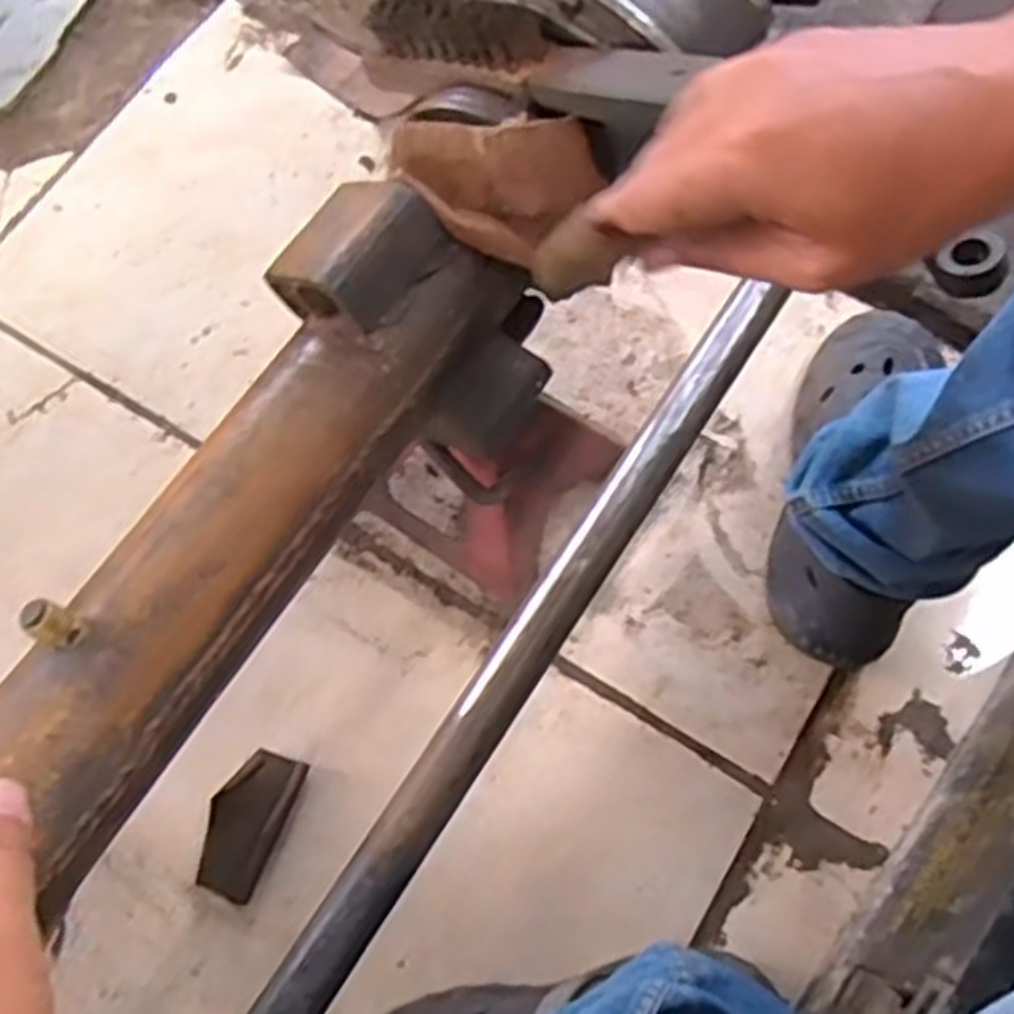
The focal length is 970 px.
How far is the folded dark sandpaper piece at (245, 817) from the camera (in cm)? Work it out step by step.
Opposite edges: (275, 753), (211, 893)
Real size ≈ 10.8 cm
Size in pixels = √((275 - 211)² + (893 - 753)²) = 154 px
Depth = focal length · real size / size in pixels = 970 · 10.8 / 154 = 68.0 cm
